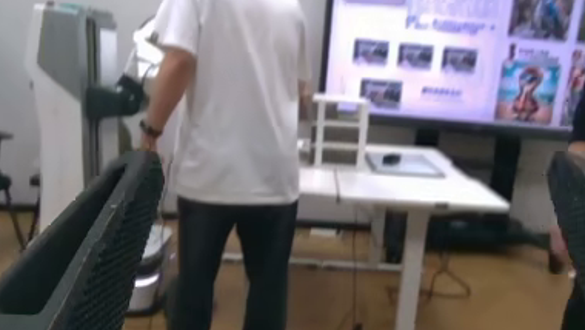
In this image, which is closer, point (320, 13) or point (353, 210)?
point (320, 13)

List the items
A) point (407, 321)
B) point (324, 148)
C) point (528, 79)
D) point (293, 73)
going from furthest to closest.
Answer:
point (528, 79) → point (324, 148) → point (407, 321) → point (293, 73)

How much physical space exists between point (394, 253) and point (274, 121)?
175.8 centimetres

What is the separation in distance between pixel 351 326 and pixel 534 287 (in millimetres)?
1203

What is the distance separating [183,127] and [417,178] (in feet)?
3.335

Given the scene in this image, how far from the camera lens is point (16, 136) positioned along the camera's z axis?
3.499m

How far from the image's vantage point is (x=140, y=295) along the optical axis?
2.199 meters

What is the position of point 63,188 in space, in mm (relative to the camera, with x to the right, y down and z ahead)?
(-978, 104, 2187)

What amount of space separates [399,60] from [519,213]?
135.0 cm

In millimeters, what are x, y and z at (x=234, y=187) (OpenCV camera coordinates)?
(-168, 67, 1489)

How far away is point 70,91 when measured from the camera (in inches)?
82.28

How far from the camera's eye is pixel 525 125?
10.041 ft

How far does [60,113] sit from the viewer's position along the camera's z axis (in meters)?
2.113

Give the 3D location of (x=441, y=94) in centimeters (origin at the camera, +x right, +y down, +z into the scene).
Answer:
(91.7, -42.9, 305.0)

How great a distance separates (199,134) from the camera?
4.832ft

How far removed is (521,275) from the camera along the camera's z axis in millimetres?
2878

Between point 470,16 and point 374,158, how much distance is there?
49.23 inches

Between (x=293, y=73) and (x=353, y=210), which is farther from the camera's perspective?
(x=353, y=210)

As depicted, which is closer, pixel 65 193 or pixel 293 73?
pixel 293 73

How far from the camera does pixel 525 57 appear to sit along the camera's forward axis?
116.65 inches

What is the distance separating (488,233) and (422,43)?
4.277ft

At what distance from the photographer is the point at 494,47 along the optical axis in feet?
9.713

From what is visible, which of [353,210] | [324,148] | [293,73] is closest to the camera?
[293,73]
